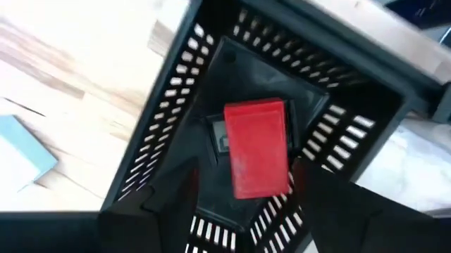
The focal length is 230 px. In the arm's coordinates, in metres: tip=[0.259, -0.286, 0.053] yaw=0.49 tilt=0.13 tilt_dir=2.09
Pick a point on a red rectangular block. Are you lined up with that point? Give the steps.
Red rectangular block: at (254, 117)
Spot straight below the gripper: (243, 147)
Offset right in the image ≈ 0.006 m
Offset up in the image ≈ 0.018 m
Image right, in the arm's axes = (cos(yaw), sin(yaw)) = (cos(0.49), sin(0.49)) = (0.882, 0.471)
Image up, in the arm's axes = (-sin(yaw), cos(yaw)) = (-0.471, 0.882)
Move = offset right · image right + offset up · image up = 0.006 · (0.882, 0.471) + 0.018 · (-0.471, 0.882) = (-0.003, 0.019) m
Goal = tip + move = (0.259, -0.286) + (-0.003, 0.019) = (0.256, -0.267) m
Distance to move = √((-0.003)² + 0.019²) = 0.019 m
Lined up (within 0.02 m)? 0.019 < 0.02, so yes
